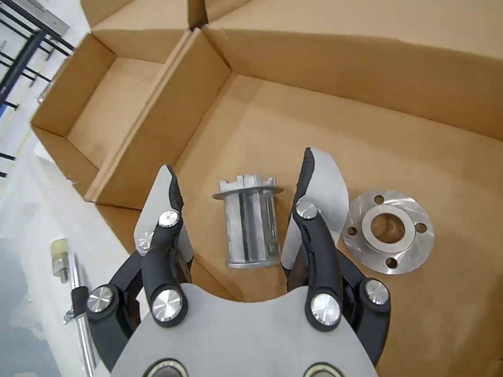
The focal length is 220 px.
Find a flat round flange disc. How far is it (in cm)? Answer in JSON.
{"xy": [389, 233], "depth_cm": 14.7}
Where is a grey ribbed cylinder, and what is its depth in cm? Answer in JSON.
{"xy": [250, 226], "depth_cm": 15.3}
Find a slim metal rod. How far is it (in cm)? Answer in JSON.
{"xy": [81, 321], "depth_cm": 25.5}
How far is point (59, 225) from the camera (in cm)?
33.8
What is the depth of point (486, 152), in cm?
13.9
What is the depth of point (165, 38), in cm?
28.2
